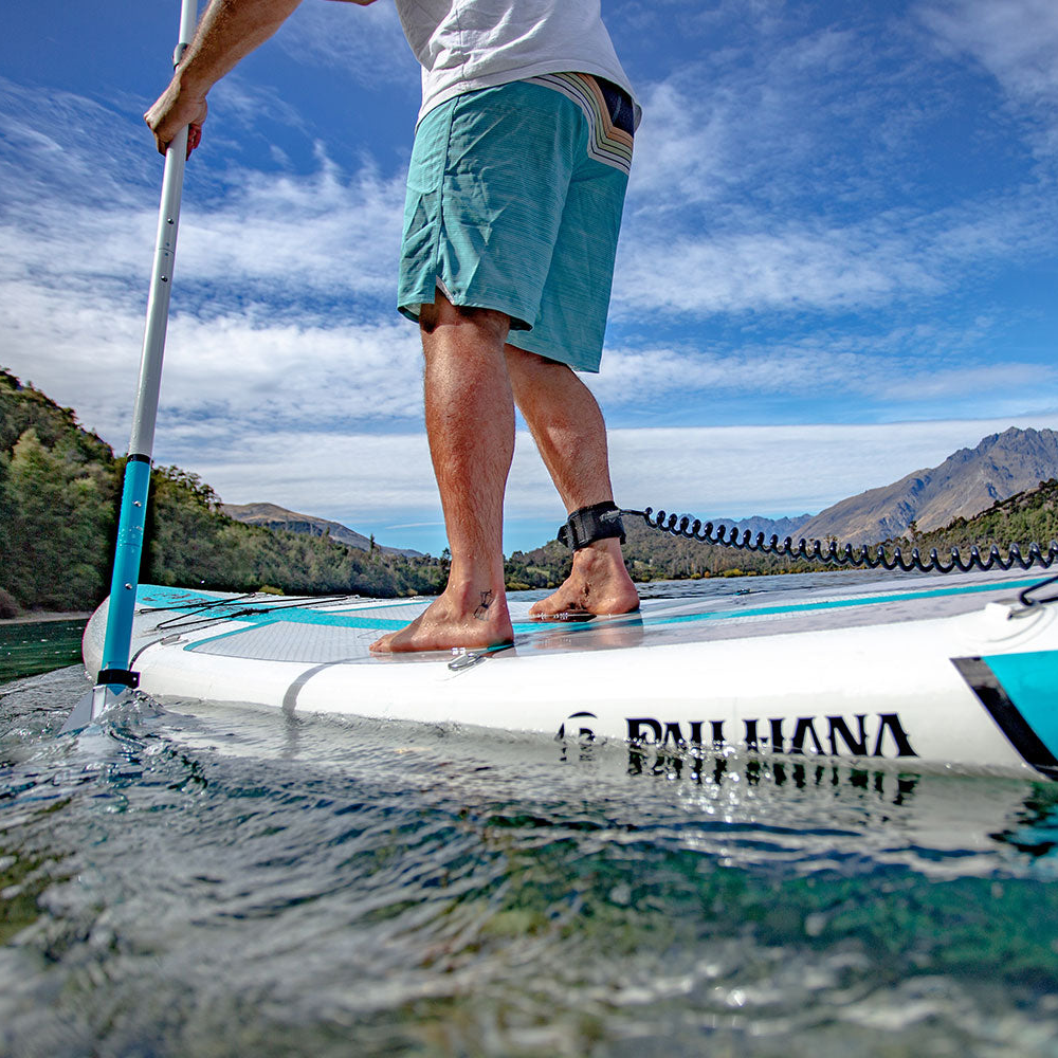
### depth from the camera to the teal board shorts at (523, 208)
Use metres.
1.320 m

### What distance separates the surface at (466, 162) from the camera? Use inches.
51.2 in

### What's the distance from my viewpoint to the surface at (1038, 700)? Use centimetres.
79.6 cm

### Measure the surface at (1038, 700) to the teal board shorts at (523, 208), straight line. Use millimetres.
942 mm

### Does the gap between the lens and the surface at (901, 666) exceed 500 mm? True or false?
True

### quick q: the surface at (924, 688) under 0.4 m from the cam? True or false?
False

